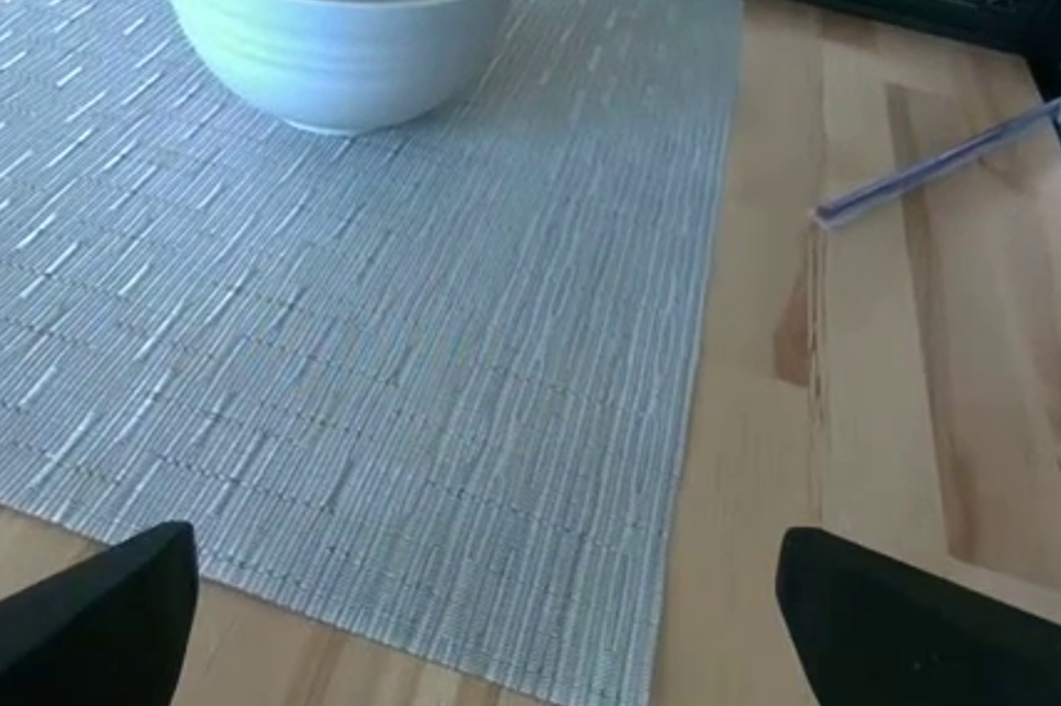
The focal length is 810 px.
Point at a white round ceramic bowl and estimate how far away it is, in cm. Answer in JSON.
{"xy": [344, 50], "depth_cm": 29.7}
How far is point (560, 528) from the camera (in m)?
0.245
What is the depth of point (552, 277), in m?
0.323
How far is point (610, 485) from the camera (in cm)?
25.8
